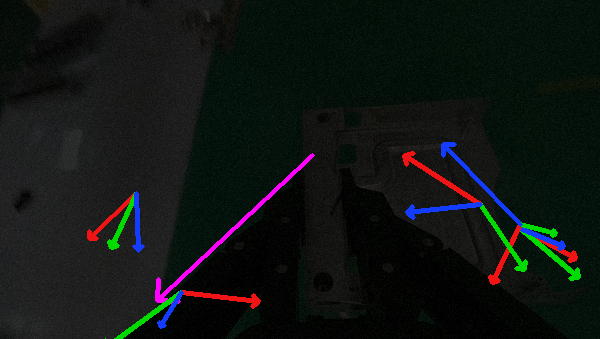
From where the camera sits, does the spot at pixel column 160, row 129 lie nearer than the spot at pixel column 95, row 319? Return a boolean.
False
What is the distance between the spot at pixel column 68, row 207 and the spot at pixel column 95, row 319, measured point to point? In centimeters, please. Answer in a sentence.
That's roughly 16.9 cm.
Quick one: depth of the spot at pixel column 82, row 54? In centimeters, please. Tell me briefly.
53.9 cm from the camera.
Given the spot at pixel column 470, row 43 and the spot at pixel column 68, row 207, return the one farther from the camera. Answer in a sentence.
The spot at pixel column 68, row 207 sits farther back.
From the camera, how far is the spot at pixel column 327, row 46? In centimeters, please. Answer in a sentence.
It's about 31.0 cm away.
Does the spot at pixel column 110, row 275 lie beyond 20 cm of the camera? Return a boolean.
True
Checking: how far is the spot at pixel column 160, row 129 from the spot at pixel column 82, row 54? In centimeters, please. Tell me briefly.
Looks like 24.5 cm.
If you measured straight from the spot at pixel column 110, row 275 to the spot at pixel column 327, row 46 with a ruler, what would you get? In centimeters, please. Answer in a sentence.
It's about 39.3 cm.
